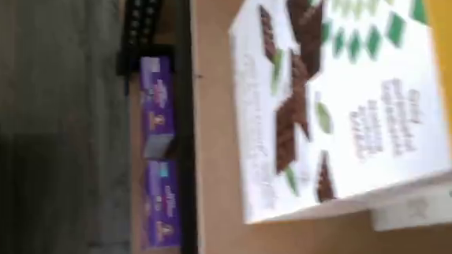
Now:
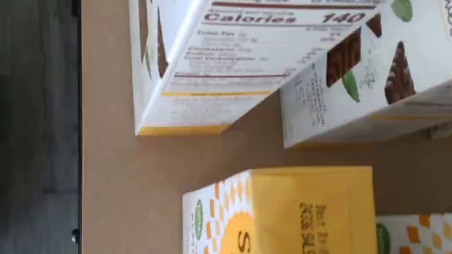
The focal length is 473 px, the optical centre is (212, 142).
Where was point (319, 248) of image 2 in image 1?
out of view
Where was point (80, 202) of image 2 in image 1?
out of view
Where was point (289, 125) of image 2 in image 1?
[380, 214]
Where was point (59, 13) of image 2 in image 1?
[104, 75]
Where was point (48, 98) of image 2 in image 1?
[93, 154]
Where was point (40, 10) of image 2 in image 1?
[86, 72]
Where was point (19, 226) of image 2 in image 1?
out of view
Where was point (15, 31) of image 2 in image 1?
[63, 91]
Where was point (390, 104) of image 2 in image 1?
out of view
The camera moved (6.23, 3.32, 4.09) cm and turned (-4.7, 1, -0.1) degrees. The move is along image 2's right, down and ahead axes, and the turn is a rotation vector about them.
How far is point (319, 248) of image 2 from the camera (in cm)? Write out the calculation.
In image 1: out of view, so can't triangulate
Estimated depth ≈ 15.1 cm
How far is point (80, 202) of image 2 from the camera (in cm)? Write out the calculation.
In image 1: out of view, so can't triangulate
Estimated depth ≈ 28.1 cm
